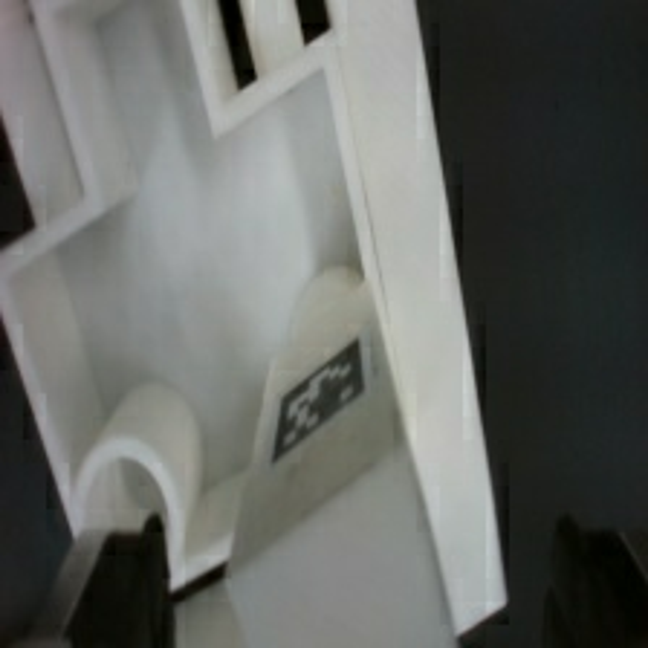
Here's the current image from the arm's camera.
Q1. Give the pixel coordinates of the dark table. Write "none" for anything that's not in the picture.
A1. (536, 290)

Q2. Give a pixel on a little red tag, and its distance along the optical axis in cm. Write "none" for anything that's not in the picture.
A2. none

Q3. Locate the black-and-white square tag with one point. Write "none" for anything that's not in the picture.
A3. (319, 400)

